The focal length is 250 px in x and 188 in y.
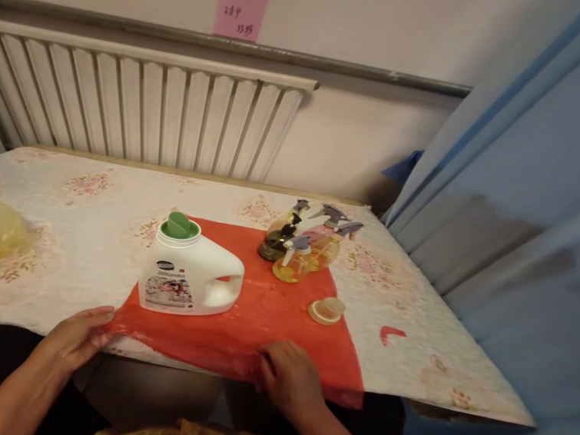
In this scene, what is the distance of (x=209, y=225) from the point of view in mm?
733

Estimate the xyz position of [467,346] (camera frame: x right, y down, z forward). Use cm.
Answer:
(37.3, 38.0, 67.1)

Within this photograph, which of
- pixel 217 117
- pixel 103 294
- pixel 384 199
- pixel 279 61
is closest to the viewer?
pixel 103 294

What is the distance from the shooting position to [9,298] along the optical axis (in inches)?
12.61

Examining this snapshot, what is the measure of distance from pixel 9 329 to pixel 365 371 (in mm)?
644

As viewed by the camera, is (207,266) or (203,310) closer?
(207,266)

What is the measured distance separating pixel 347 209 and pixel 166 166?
2.817 ft

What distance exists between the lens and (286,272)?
64.5cm

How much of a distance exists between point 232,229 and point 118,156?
0.76 metres

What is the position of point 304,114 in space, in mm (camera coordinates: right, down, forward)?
(43, -506, 1005)

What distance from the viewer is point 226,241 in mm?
693

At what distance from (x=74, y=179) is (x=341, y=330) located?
39.56 inches

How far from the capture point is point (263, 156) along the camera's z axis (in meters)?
1.12

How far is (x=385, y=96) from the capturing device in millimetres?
984

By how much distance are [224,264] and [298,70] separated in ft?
2.85

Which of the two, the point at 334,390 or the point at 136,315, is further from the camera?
the point at 334,390

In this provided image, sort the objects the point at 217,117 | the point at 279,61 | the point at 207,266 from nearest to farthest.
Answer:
the point at 207,266, the point at 279,61, the point at 217,117

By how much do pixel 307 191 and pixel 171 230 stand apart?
1011mm

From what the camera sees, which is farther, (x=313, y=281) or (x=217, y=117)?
(x=217, y=117)

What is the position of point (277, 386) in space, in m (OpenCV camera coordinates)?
(-0.015, 0.298, 0.324)

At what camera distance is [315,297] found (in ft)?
2.04

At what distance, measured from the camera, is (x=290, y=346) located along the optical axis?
1.228ft

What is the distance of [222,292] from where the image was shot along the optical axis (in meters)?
0.45
